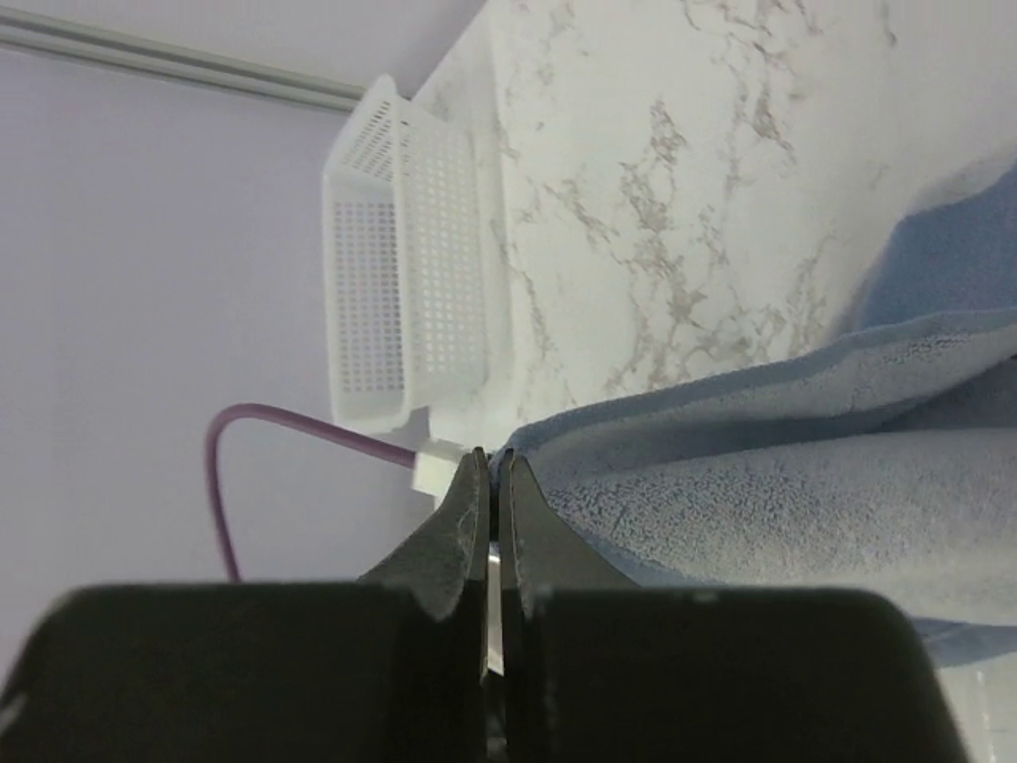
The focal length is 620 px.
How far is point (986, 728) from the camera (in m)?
0.271
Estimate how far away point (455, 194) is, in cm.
64.8
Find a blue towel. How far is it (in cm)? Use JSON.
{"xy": [870, 509], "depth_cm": 17.7}
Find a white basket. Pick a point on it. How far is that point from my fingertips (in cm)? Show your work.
Where the fingertips would meet: at (497, 470), depth ≈ 14.9 cm
White basket: at (404, 282), depth ≈ 56.9 cm
Ahead = object depth − fingertip depth = 56.9 − 14.9 = 42.0 cm
Right of the fingertips ≈ -9.1 cm
Down from the fingertips ≈ -11.3 cm
Straight-line distance = √(ahead² + right² + down²) = √(42.0² + (-9.1)² + (-11.3)²) = 44.4 cm
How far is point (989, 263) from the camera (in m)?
0.262
